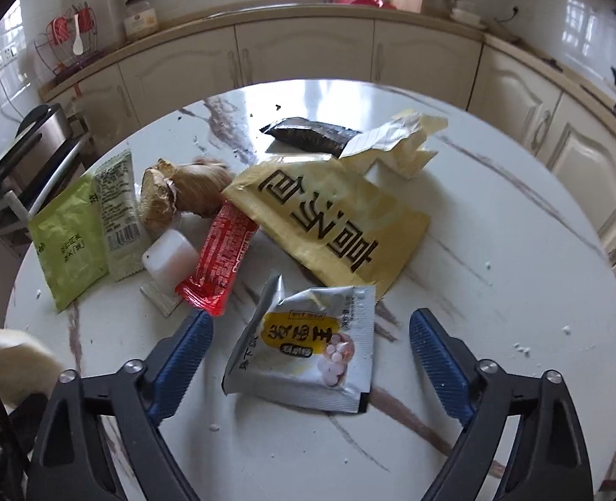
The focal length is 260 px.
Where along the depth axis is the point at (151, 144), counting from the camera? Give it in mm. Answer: Roughly 235 mm.
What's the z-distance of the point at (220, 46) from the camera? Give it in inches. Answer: Roughly 24.1 in.
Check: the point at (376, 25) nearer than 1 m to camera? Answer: Yes.
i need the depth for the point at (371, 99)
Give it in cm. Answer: Roughly 26.5 cm.
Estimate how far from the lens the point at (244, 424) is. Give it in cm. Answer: Roughly 9.7 cm.
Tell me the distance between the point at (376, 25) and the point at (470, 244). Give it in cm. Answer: Roughly 83.2 cm.
